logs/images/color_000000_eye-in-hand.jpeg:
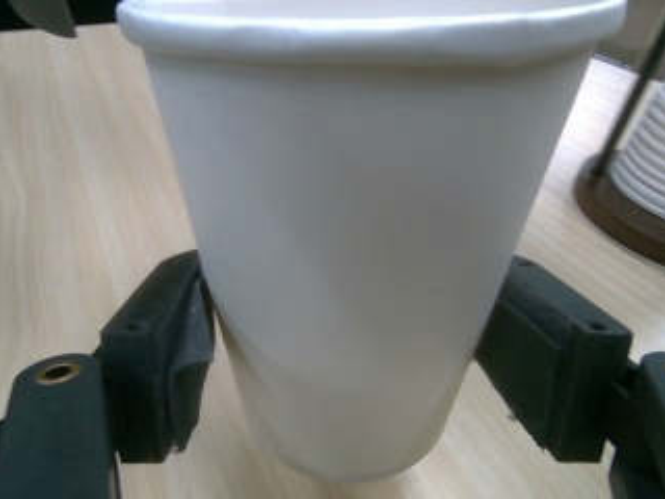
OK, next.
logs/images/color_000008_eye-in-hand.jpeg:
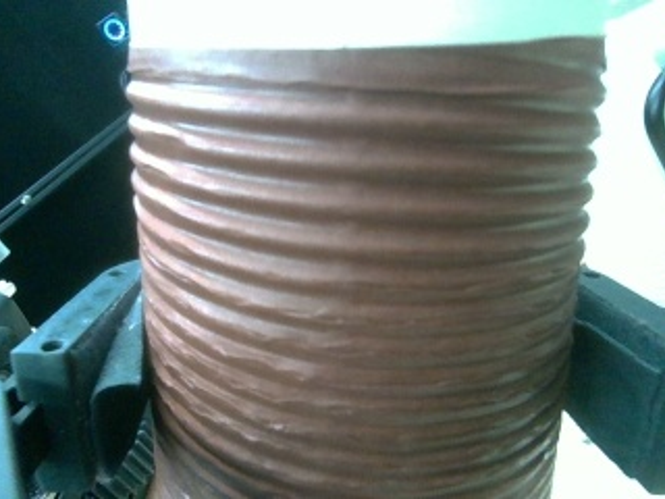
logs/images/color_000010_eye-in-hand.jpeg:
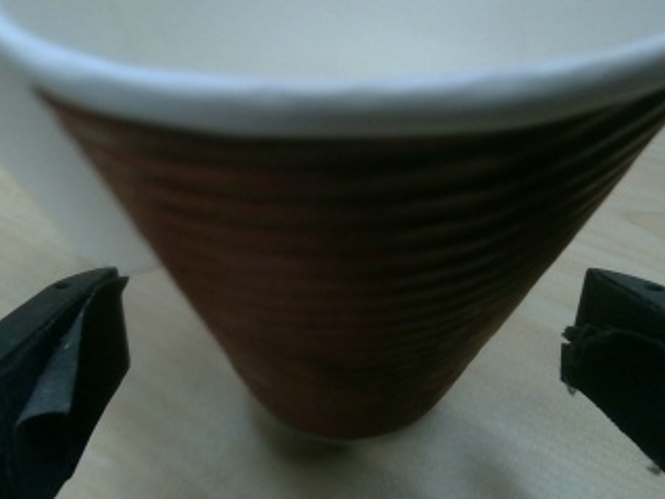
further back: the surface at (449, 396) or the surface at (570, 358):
The surface at (449, 396).
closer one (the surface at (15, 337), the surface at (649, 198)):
The surface at (15, 337).
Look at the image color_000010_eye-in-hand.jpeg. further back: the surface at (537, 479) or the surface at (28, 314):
The surface at (537, 479).
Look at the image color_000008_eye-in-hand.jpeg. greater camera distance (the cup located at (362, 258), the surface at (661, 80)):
The surface at (661, 80).
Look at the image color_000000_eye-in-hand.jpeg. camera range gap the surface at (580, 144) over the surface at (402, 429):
9 inches.
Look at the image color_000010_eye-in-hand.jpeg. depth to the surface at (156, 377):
5 inches.
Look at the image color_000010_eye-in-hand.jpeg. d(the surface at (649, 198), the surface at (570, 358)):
5 inches.
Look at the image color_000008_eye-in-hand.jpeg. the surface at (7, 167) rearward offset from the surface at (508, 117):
40 inches.
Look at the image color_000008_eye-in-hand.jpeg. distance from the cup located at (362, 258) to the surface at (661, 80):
7 inches.
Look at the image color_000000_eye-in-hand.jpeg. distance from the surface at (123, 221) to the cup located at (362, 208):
7 inches.
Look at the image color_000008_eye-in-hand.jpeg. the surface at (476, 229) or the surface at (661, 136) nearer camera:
The surface at (476, 229).
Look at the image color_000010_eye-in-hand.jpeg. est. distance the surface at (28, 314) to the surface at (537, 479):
5 inches.
